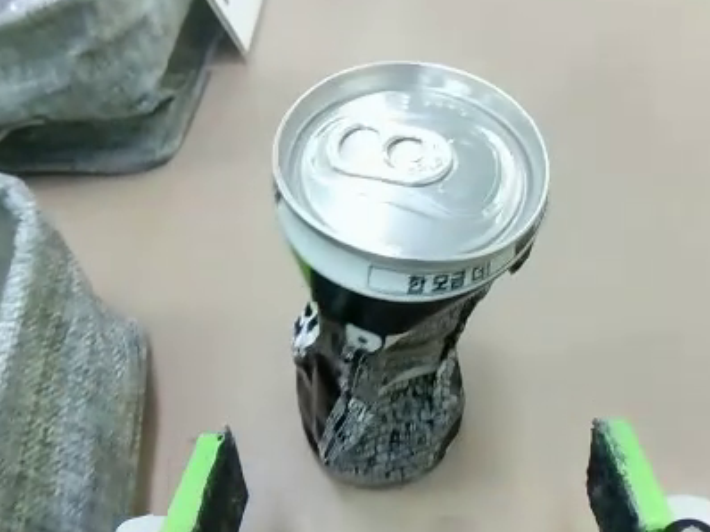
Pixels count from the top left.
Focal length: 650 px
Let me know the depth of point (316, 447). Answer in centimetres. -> 21.9 cm
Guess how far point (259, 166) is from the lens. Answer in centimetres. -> 29.8 cm
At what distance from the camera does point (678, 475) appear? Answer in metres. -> 0.205 m
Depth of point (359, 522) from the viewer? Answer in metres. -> 0.206 m
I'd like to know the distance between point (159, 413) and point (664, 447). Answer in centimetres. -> 18.7 cm
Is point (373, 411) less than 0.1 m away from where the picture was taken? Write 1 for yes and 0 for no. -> 0
